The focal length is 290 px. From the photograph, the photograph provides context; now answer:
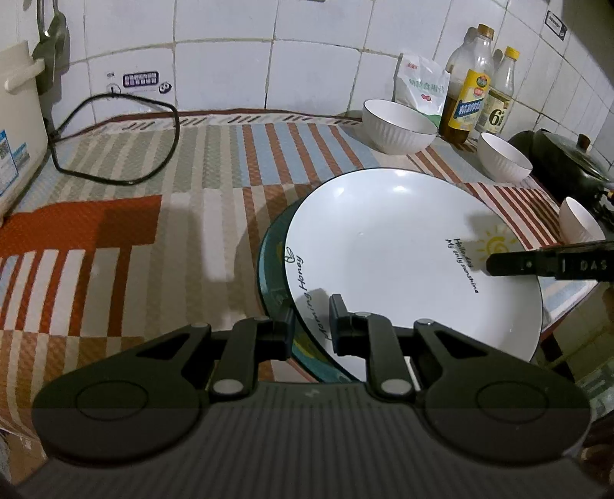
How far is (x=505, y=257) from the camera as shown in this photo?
0.186 metres

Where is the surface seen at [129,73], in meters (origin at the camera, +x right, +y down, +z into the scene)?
(-0.280, -0.254, 0.329)

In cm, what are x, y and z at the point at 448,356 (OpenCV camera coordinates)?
(3.9, 3.4, 6.9)

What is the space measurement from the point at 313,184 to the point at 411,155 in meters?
0.201

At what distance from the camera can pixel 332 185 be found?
22.3cm

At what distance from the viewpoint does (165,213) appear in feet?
0.861

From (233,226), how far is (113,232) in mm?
125

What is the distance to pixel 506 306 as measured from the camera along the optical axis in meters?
0.175

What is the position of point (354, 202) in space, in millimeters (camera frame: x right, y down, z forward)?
(36, -27, 228)

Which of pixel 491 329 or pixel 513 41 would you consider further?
pixel 513 41

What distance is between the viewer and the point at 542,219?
38.9cm

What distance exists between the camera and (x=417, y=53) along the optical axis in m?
0.423

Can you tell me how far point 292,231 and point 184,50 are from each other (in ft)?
1.188

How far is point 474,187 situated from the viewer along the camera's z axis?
398 millimetres

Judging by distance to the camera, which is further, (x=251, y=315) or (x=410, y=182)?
(x=410, y=182)

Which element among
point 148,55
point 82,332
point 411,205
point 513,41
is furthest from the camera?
point 513,41

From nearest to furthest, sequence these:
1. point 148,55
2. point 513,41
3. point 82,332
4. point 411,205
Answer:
point 82,332 → point 411,205 → point 148,55 → point 513,41

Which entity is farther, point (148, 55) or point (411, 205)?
point (148, 55)

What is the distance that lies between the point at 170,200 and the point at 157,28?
281 mm

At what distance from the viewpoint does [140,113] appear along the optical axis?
38.1cm

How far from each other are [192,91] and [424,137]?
361 mm

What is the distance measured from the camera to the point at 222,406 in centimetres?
5.3

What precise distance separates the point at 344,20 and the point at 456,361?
0.478 metres
